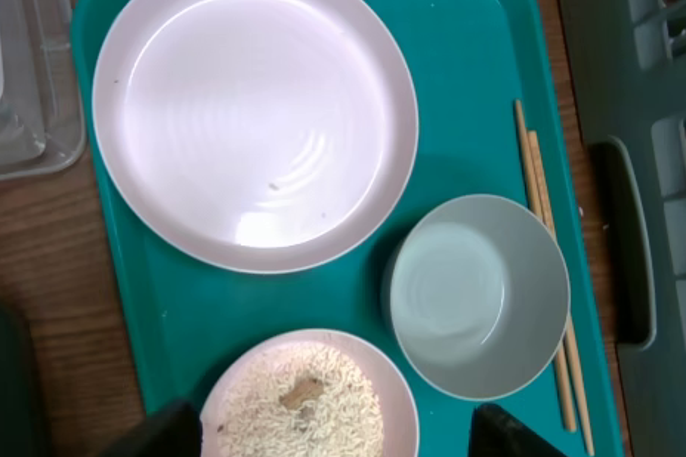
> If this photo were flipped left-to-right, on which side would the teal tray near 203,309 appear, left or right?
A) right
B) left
A
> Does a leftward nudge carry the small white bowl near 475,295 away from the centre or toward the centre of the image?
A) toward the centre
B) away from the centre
A
